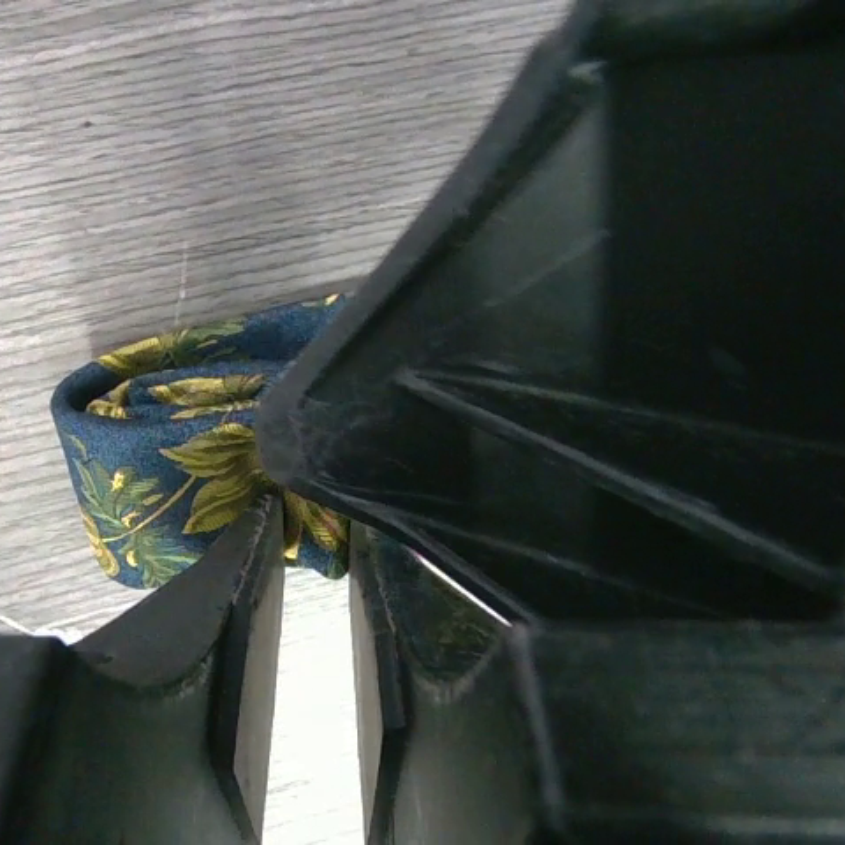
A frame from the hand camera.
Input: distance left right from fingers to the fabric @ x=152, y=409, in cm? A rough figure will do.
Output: Left: 3 cm.
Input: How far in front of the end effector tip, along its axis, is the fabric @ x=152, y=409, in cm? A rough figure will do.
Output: 1 cm.
